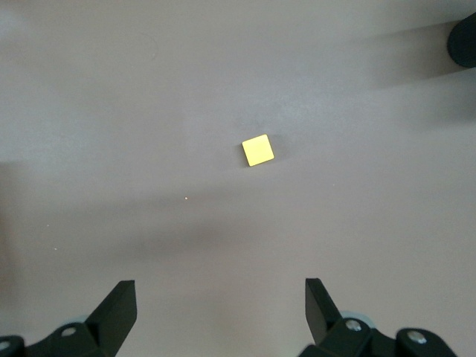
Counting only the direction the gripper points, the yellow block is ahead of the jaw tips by three hundred ninety-six millimetres.
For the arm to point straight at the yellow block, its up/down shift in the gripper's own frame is sixty-seven millimetres up.
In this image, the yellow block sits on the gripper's right.
